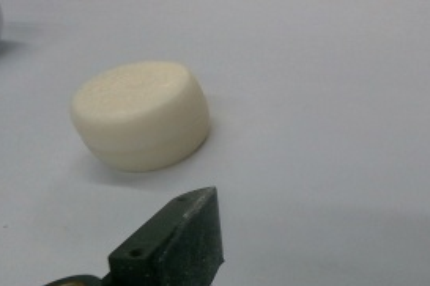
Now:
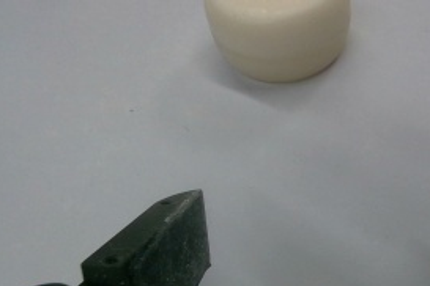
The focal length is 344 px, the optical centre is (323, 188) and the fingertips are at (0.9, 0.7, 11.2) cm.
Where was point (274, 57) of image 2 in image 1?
[143, 147]
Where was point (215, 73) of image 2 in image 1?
[92, 175]
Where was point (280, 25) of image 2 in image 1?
[142, 119]
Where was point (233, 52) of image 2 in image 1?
[106, 152]
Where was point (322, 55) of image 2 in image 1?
[190, 136]
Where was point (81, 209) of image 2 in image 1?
out of view
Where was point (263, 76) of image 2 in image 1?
[140, 166]
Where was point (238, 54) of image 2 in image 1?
[110, 152]
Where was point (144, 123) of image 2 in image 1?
[19, 234]
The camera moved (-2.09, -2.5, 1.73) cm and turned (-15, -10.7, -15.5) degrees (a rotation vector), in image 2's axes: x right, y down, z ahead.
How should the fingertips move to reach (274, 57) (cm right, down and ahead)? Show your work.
In image 1: (143, 147)
Lens distortion: small
Corrected for the turn = (143, 147) rotated by (15, 10.7, 15.5) degrees = (236, 18)
Parallax in y = 18 - 57 = -39 px
Pixels from centre = 18 - 188 = -170 px
Depth = (focal length · move down - pixels from centre · move ahead) / parallax = (344 · (-2.5) - (-170) · 1.73) / (-39) = (-860 - (-294.1)) / (-39) = -565.9 / (-39) = 14.5 cm
Right of the camera = (x - centre x) · depth / focal length = (274 - 323) · 14.5 / 344 = -2.1 cm
Down from the camera = (y - centre y) · depth / focal length = (57 - 188) · 14.5 / 344 = -5.5 cm
Offset = (right, down, depth) - fingertips = (-2.1, -5.5, 14.5) - (0.9, 0.7, 11.2) = (-3.0, -6.2, 3.3) cm
Between the fingers? no
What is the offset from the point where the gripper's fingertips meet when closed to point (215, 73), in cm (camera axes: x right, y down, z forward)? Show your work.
In image 1: (92, 175)
Lens distortion: small
Corrected for the turn = (92, 175) rotated by (15, 10.7, 15.5) degrees = (187, 36)
Parallax in y = 36 - 73 = -37 px
Pixels from centre = 36 - 188 = -152 px
Depth = (focal length · move down - pixels from centre · move ahead) / parallax = (344 · (-2.5) - (-152) · 1.73) / (-37) = (-860 - (-262.96)) / (-37) = -597.04 / (-37) = 16.1 cm
Right of the camera = (x - centre x) · depth / focal length = (215 - 323) · 16.1 / 344 = -5.1 cm
Down from the camera = (y - centre y) · depth / focal length = (73 - 188) · 16.1 / 344 = -5.4 cm
Offset = (right, down, depth) - fingertips = (-5.1, -5.4, 16.1) - (0.9, 0.7, 11.2) = (-6.0, -6.1, 4.9) cm
Between the fingers? no
